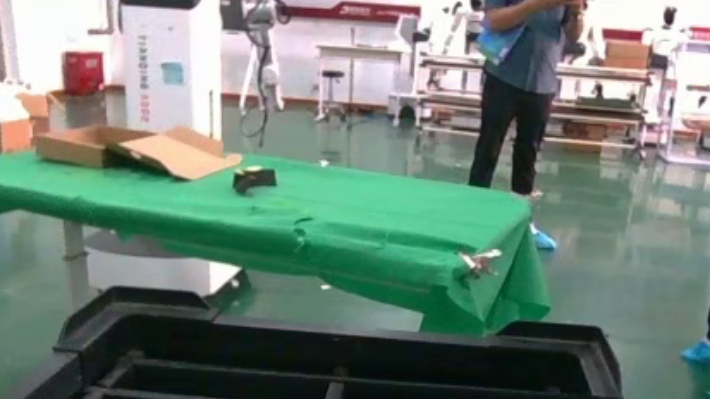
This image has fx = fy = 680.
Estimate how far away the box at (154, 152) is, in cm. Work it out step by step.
Real span ≈ 45.8 cm
Edges: (36, 150), (237, 155)
Span in pixels = √((237 − 36)² + (155 − 150)²) = 201 px
Depth = focal length × real span ÷ span in pixels = 680 × 45.8 ÷ 201 = 154.9 cm
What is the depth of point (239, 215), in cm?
121.9
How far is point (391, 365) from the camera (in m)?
0.444
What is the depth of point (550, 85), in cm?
313.9
